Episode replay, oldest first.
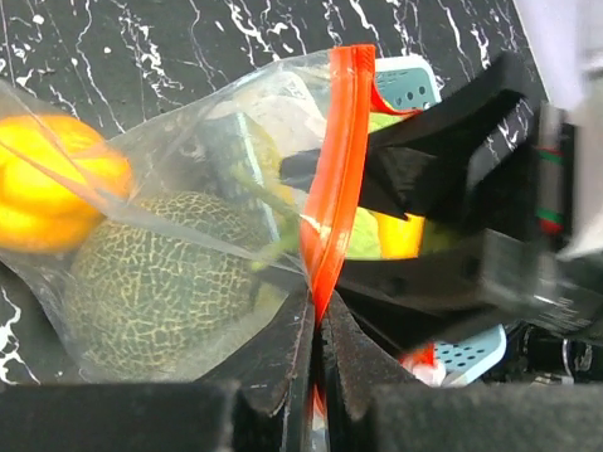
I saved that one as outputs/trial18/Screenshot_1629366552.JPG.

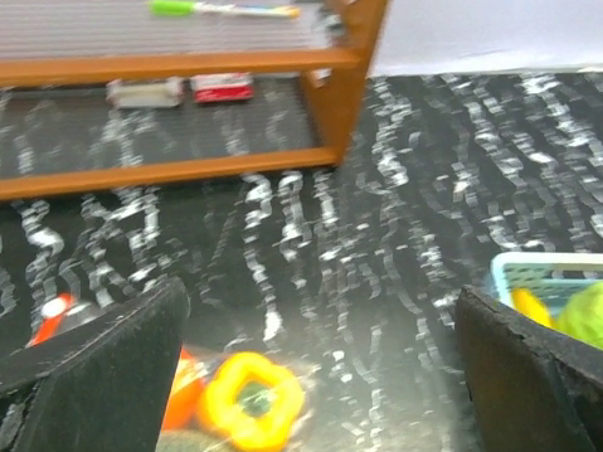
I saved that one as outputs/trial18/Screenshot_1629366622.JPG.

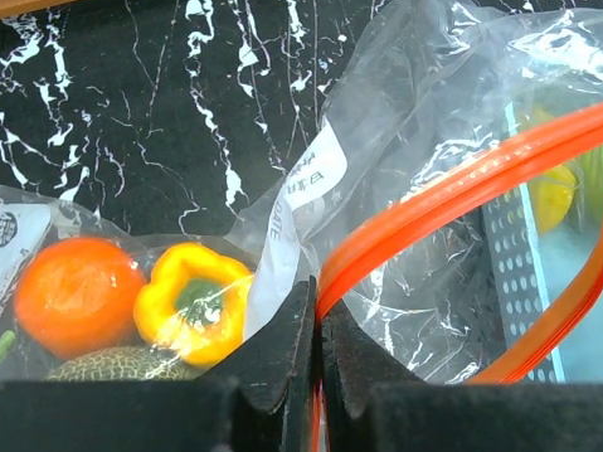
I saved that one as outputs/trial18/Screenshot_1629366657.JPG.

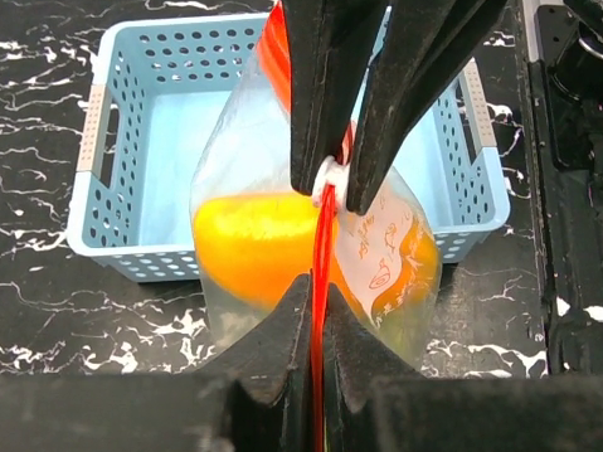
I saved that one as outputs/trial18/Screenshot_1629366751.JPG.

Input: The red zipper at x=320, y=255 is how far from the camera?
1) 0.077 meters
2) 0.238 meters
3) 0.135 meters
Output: 3
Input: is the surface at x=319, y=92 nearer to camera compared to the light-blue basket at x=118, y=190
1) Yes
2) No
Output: 1
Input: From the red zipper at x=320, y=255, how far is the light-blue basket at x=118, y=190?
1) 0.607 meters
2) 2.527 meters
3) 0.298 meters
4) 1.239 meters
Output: 3
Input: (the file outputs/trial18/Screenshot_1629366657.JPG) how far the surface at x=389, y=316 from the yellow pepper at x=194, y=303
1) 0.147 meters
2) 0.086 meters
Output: 1
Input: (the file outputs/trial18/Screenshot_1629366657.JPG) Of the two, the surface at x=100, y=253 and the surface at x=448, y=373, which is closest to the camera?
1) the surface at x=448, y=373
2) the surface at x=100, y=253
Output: 2
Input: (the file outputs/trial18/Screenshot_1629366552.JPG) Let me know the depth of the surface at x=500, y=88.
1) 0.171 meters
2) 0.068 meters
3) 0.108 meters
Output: 1
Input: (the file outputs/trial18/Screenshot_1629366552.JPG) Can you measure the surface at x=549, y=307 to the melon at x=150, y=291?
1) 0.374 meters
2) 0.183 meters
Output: 2
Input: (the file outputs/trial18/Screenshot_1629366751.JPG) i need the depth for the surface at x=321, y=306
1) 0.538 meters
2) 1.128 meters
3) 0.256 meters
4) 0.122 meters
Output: 4
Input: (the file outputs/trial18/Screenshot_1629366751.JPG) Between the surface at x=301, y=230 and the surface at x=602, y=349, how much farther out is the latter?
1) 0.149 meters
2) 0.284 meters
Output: 1
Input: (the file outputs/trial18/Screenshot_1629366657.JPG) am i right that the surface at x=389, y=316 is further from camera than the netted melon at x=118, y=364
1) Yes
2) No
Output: 1
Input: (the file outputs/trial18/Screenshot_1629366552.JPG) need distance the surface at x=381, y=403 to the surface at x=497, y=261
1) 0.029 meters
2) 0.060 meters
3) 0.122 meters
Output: 3
